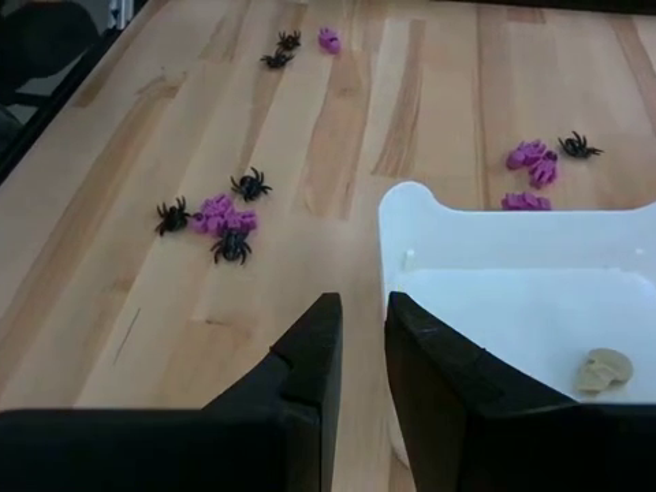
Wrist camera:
what is distance of the spot at (302, 69) to the camera
Roughly is fine. Reply in plain English.
=> The camera sees the spot at (302, 69) at a depth of 43 cm.
What distance separates the spot at (182, 298) from the camera? Roughly is fine. Reply in plain English.
=> The spot at (182, 298) lies at roughly 29 cm from the camera.
How far away does the spot at (3, 334) sit from the point where this was shot? Roughly is fine. Reply in plain English.
=> The depth of the spot at (3, 334) is 27 cm.
Is distance camera to the spot at (453, 67) smaller than 80 cm?
=> Yes.
How far off is the spot at (379, 25) from the spot at (647, 312)? Roughly is fine. Reply in plain English.
=> The direct distance between the spot at (647, 312) and the spot at (379, 25) works out to 37 cm.
whether the spot at (379, 25) is farther from the viewer than the spot at (647, 312)
=> Yes.
How far is the spot at (453, 67) away from the spot at (586, 293)? Roughly is fine. Reply in plain English.
=> A string stretched from the spot at (453, 67) to the spot at (586, 293) would measure 25 cm.
